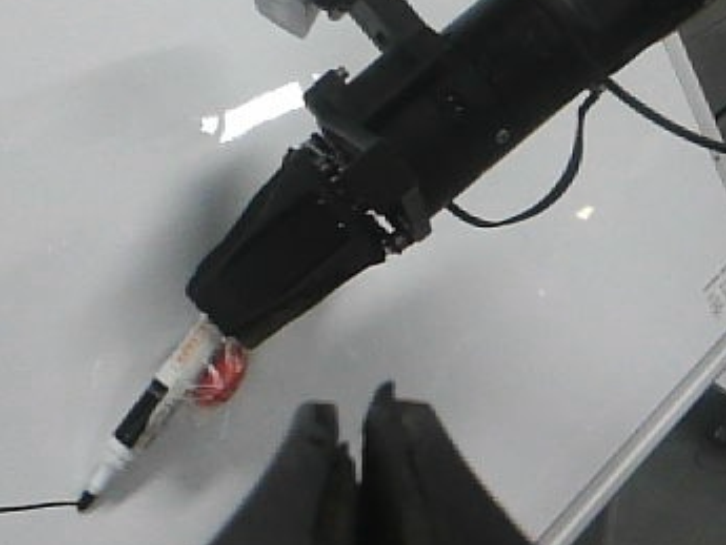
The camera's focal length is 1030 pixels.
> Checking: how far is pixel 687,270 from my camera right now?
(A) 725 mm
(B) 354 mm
A
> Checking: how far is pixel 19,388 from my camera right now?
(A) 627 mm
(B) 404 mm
B
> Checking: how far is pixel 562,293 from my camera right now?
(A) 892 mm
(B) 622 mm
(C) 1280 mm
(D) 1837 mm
B
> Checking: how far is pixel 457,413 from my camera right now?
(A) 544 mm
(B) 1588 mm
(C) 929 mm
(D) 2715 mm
A
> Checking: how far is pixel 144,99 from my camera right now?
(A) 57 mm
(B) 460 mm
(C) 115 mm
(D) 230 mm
B
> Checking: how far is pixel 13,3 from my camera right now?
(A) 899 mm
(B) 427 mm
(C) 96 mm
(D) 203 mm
B
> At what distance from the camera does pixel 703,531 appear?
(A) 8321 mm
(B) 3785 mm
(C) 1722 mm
C
